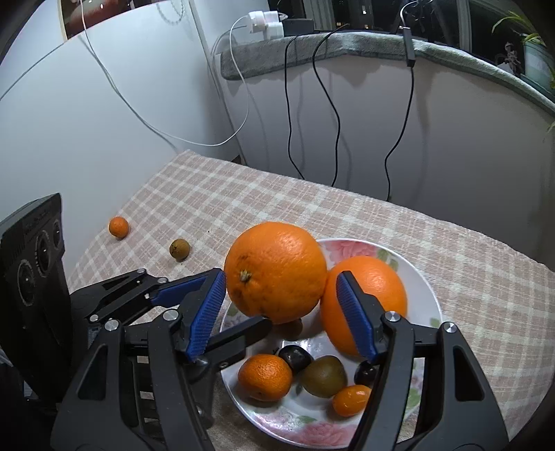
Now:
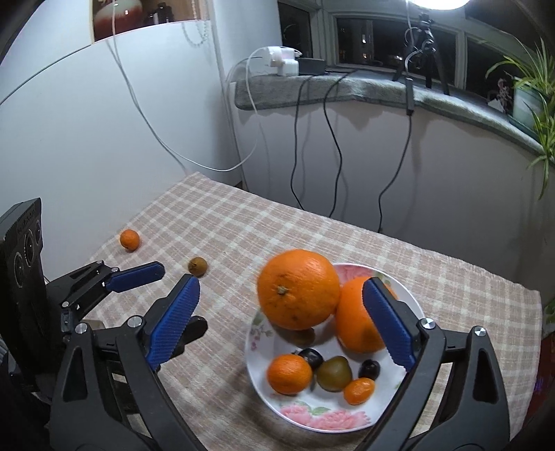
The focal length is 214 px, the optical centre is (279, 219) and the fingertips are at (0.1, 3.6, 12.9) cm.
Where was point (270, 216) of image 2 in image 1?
[259, 187]
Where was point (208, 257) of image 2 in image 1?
[192, 238]
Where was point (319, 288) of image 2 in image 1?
[292, 273]
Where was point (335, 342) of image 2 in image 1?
[326, 338]
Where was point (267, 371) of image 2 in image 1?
[238, 375]
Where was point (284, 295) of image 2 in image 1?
[248, 282]
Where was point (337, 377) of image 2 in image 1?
[326, 383]
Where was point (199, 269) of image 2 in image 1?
[181, 252]
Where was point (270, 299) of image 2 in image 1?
[234, 287]
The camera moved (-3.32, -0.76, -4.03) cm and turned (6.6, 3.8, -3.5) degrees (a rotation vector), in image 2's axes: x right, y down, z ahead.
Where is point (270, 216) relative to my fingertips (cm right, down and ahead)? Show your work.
Same point in image 1: (259, 187)
Lens distortion: small
With the camera's turn undone = (259, 187) rotated by (-6.6, -3.8, 3.5) degrees = (246, 210)
Shift in x = 246 - 270 = -24 px
Pixels from centre = 246 - 279 = -33 px
Depth = (focal length · move right - pixels from centre · move ahead) / shift = (214 · (-3.32) - (-33) · (-4.03)) / (-24) = (-710.48 - 132.99) / (-24) = -843.47 / (-24) = 35.1 cm
Right of the camera = (x - centre x) · depth / focal length = (270 - 279) · 35.1 / 214 = -1.5 cm
Down from the camera = (y - centre y) · depth / focal length = (216 - 219) · 35.1 / 214 = -0.5 cm
From the fingertips = (right, down, depth) - fingertips = (-1.5, -0.5, 35.1) - (0.1, 3.6, 12.9) = (-1.6, -4.1, 22.2) cm
Would closing now pinch that exact spot? no
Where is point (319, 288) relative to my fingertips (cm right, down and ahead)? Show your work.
Same point in image 1: (292, 273)
Lens distortion: small
With the camera's turn undone = (292, 273) rotated by (-6.6, -3.8, 3.5) degrees = (274, 300)
Shift in x = 274 - 319 = -45 px
Pixels from centre = 274 - 279 = -5 px
Depth = (focal length · move right - pixels from centre · move ahead) / shift = (214 · (-3.32) - (-5) · (-4.03)) / (-45) = (-710.48 - 20.15) / (-45) = -730.63 / (-45) = 16.2 cm
Right of the camera ≈ 3.2 cm
Down from the camera ≈ 5.5 cm
From the fingertips = (right, down, depth) - fingertips = (3.2, 5.5, 16.2) - (0.1, 3.6, 12.9) = (3.1, 1.9, 3.3) cm
Would closing now pinch that exact spot? no
